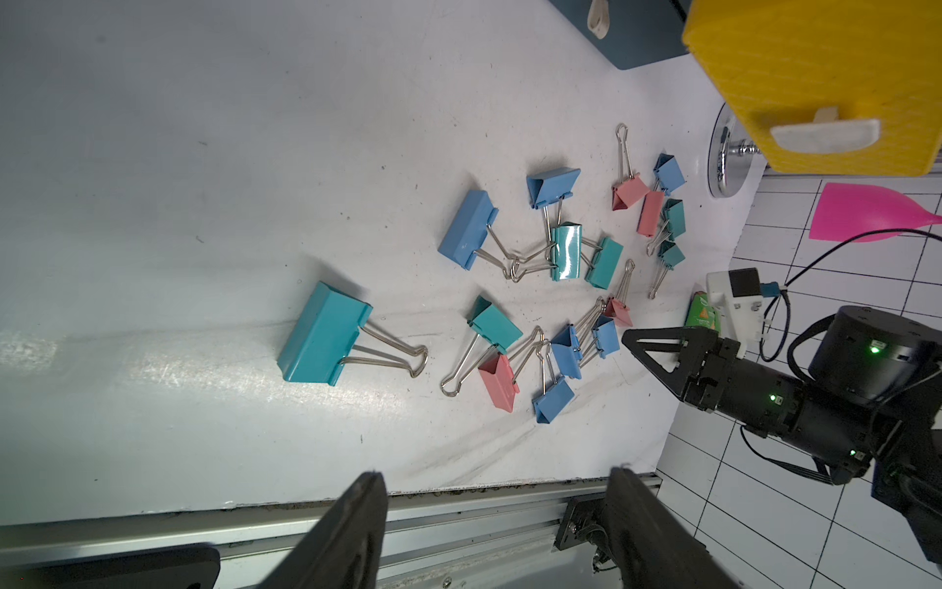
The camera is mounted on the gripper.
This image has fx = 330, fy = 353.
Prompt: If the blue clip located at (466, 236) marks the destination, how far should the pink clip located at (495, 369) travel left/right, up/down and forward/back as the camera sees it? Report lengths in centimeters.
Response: Left: 2.2 cm / up: 10.1 cm / back: 5.3 cm

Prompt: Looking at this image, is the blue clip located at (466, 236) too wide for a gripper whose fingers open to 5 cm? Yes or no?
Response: No

